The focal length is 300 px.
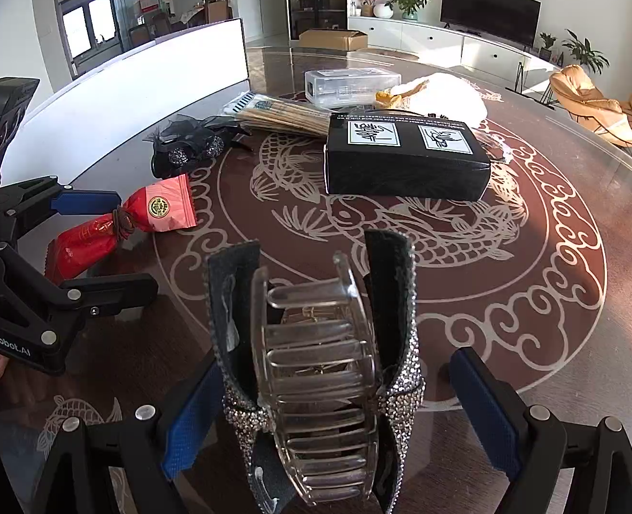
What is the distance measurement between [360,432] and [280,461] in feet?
0.081

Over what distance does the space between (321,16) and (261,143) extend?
129.63 inches

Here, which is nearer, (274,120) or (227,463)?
(227,463)

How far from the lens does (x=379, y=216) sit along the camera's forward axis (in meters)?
0.169

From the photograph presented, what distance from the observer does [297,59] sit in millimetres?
444

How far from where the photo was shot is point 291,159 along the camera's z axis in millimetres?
215

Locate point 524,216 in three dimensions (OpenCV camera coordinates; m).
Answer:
(0.141, -0.029, 0.165)

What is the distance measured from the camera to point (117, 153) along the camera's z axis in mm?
272

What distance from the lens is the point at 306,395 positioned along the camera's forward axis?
68 millimetres

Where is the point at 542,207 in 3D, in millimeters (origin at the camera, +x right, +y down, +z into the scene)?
(166, -39, 170)

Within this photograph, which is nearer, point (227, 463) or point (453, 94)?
point (227, 463)

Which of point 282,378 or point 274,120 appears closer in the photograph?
point 282,378

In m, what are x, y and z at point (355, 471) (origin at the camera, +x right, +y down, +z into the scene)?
(0.010, 0.059, 0.066)

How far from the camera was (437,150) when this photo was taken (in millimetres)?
155

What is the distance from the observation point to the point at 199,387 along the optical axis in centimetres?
8.2

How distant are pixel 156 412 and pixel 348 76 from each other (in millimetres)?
289

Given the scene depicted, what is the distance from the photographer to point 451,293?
133 mm

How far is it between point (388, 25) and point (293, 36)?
3.940 feet

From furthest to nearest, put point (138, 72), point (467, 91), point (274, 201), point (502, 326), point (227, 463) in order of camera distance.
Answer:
1. point (138, 72)
2. point (467, 91)
3. point (274, 201)
4. point (502, 326)
5. point (227, 463)

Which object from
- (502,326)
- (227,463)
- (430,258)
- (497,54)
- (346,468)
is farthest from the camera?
(497,54)

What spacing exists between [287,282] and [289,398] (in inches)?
3.15

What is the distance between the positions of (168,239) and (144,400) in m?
0.100

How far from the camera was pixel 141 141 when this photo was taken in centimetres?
28.1
